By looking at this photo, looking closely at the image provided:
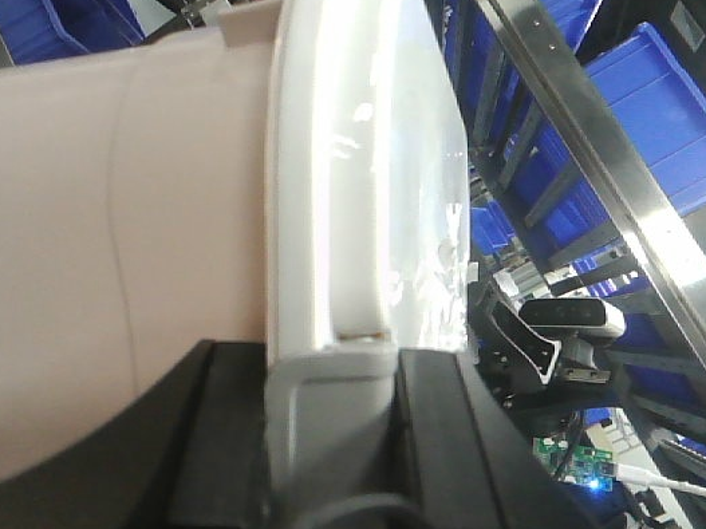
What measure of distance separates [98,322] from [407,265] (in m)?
0.058

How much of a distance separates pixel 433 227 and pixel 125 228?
0.073m

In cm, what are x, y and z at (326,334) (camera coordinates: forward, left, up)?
(9.2, 0.4, -1.0)

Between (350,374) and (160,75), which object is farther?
(160,75)

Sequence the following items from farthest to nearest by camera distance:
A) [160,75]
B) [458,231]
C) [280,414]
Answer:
[458,231]
[160,75]
[280,414]

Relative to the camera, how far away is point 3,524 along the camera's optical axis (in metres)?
0.060

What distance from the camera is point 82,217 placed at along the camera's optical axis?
0.115 m

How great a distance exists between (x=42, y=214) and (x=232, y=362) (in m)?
0.048

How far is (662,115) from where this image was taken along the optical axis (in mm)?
1138

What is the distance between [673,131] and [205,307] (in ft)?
3.909

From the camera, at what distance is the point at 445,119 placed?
0.556ft

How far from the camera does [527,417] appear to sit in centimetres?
44.0

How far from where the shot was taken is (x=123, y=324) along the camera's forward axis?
0.114 metres

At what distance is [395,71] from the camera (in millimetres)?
116

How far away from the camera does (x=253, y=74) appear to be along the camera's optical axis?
11.5 cm

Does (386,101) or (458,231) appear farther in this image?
(458,231)

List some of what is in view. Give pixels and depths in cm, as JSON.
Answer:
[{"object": "white bin", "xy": [66, 227], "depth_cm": 11.5}]

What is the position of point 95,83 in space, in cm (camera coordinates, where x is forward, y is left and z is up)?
(12.7, 5.0, 3.5)
